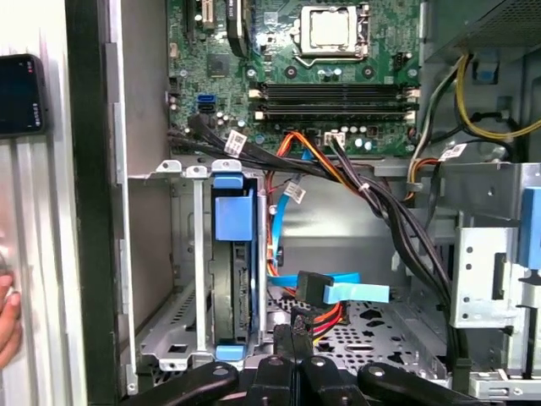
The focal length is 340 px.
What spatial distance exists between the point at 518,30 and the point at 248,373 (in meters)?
0.32

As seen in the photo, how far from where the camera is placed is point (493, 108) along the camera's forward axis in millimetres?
334

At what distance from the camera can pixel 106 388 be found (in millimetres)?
193

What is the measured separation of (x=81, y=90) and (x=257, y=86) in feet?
0.54

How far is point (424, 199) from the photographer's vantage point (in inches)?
12.33

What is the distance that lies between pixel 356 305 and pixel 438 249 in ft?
0.34

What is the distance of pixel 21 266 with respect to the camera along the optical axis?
0.37 metres

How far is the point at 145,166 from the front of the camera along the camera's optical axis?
10.80 inches

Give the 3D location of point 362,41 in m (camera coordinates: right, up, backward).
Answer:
(0.089, 0.160, -0.318)

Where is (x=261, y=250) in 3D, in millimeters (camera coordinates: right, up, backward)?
(-5, -27, -212)

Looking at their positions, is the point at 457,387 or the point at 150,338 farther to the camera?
the point at 150,338

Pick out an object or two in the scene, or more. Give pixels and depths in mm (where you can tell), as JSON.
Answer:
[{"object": "disk", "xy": [232, 271], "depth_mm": 210}, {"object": "black cable connector", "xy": [312, 287]}]

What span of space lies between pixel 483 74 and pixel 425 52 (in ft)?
0.20

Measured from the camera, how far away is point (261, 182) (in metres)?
0.22

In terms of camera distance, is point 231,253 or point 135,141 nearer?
point 231,253

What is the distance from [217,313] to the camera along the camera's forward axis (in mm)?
209

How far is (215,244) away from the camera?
0.668ft

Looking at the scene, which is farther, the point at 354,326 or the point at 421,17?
the point at 421,17
